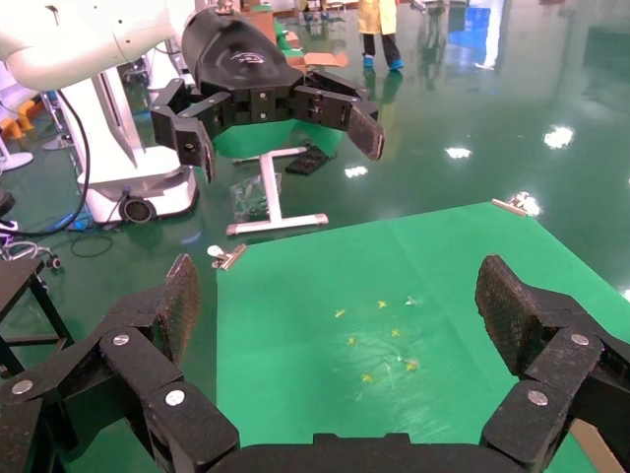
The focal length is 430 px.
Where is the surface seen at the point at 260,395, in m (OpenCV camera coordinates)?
(-0.067, 0.193, 0.518)

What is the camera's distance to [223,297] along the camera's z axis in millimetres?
672

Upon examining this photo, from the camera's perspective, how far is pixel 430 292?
66.7cm

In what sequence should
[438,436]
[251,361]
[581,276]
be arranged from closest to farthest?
[438,436] < [251,361] < [581,276]

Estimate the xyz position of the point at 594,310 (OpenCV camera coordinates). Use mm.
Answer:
(403, 108, 621)

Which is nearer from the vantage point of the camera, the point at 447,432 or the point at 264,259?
the point at 447,432

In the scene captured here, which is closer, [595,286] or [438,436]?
[438,436]

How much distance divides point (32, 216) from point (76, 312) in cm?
95.9

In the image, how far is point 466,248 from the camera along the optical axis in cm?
76.0

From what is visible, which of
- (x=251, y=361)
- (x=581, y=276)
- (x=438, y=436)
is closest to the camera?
(x=438, y=436)

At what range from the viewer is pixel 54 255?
189.6cm

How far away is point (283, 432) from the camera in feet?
1.565

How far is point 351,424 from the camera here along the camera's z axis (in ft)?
1.584

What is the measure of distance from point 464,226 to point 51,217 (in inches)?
86.37

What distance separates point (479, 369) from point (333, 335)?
0.634ft

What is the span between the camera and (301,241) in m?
0.789

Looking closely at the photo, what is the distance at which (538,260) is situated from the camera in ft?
2.379

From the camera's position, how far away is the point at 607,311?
0.618m

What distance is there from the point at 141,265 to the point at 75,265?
0.986ft

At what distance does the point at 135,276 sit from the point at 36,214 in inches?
36.37

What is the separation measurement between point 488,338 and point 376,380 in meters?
0.173

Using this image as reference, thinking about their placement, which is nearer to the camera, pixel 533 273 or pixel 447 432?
pixel 447 432

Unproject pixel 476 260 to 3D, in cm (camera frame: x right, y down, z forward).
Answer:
(27.4, 4.1, 73.0)
